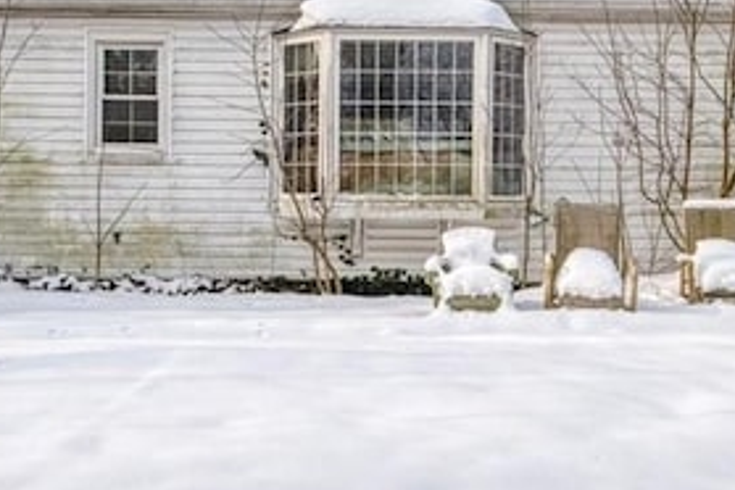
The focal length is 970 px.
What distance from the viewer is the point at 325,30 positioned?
992cm

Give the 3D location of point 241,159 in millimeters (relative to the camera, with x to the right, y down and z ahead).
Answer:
(-1419, -970, 10800)

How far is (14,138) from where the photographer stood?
35.3 feet

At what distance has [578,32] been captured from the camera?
35.1 ft

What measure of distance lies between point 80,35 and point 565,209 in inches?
222

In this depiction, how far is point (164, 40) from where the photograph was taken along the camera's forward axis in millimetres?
10617

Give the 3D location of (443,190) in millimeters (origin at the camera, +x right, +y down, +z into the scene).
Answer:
(791, -571, 10056)

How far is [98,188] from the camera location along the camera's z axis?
10813 mm

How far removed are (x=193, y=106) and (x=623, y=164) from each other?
4.86 metres

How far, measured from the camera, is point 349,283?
1050cm

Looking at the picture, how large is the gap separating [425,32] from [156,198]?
3.54 metres

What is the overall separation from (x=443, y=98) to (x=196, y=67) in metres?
2.82

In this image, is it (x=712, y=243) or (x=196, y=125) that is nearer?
(x=712, y=243)

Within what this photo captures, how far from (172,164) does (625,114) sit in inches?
201

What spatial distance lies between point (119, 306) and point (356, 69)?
11.2 feet

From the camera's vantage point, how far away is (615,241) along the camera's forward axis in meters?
9.13

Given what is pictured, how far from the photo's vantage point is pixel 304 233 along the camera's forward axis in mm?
9989

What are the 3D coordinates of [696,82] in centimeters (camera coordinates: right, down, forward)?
(364, -180, 1071)

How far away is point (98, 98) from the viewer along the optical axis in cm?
1074
